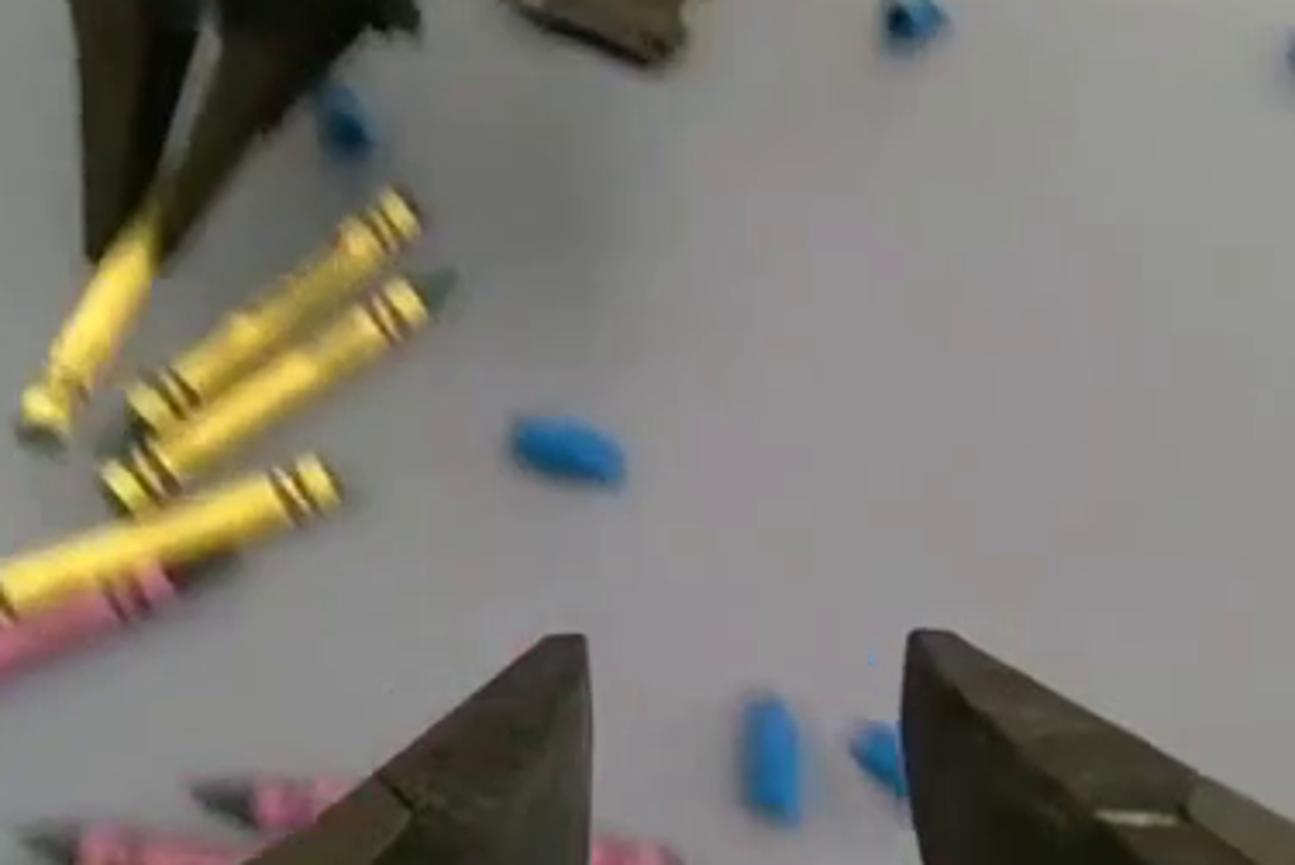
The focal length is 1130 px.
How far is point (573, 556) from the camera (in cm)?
24.4
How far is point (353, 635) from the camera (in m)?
0.231
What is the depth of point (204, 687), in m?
0.223
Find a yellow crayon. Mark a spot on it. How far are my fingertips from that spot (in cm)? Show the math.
Where the fingertips would meet: pixel (755, 699), depth ≈ 10.9 cm
Yellow crayon: pixel (384, 225), depth ≈ 26.8 cm
Forward = object depth - fingertip depth = 26.8 - 10.9 = 15.9 cm
Right of the fingertips ≈ -7.3 cm
Down from the fingertips ≈ -8.5 cm
Straight-line distance = sqrt(forward^2 + right^2 + down^2) = sqrt(15.9^2 + (-7.3)^2 + (-8.5)^2) = 19.5 cm
